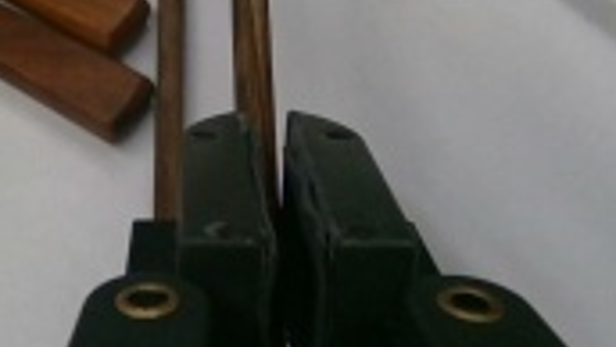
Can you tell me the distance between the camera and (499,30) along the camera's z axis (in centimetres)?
18.4

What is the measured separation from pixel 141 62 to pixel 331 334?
0.380 feet

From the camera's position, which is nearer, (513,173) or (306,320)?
(306,320)

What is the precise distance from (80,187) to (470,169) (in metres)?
0.082

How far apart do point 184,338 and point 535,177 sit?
0.120 m

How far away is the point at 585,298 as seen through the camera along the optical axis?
159mm

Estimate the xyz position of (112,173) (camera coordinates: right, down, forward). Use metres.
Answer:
(-0.042, 0.000, 0.163)

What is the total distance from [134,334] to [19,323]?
0.319ft

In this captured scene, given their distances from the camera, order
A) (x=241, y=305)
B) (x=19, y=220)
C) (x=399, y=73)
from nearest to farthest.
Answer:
1. (x=241, y=305)
2. (x=19, y=220)
3. (x=399, y=73)

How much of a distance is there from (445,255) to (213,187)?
89 mm

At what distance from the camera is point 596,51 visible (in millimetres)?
183

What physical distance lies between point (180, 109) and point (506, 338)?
0.374ft

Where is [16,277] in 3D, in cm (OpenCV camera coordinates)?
(-5.9, 2.1, 15.3)

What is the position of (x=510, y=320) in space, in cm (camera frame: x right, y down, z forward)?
(1.7, 1.2, 7.1)

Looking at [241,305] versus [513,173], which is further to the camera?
[513,173]

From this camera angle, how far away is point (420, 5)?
0.186 m

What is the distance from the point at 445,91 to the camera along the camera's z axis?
17.6 cm

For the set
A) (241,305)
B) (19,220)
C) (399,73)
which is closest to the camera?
(241,305)

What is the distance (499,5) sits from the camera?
18.7cm

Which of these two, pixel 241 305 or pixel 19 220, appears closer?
pixel 241 305

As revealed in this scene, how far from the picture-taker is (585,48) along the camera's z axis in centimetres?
18.3

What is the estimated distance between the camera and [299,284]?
0.082m

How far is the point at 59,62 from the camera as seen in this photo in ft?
0.535
